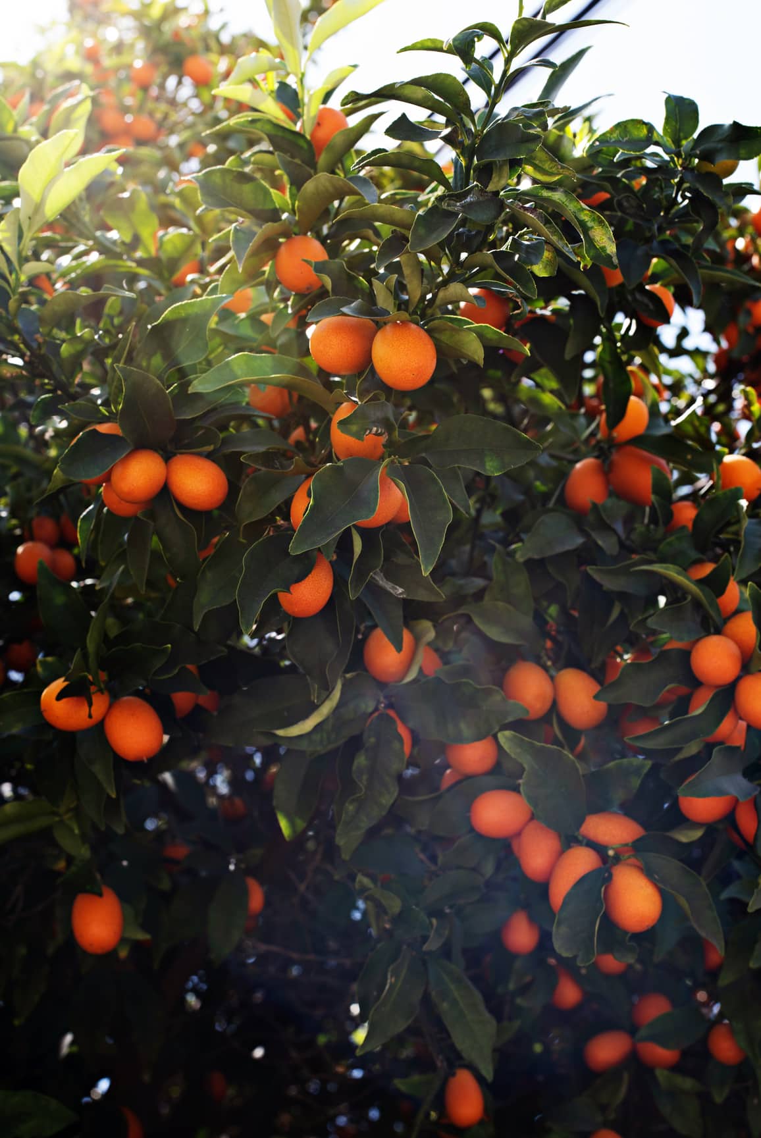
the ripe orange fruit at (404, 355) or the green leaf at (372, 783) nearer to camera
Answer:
the ripe orange fruit
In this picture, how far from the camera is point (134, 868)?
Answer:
29.6 inches
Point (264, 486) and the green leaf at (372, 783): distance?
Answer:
6.3 inches
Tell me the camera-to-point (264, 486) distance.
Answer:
22.5 inches
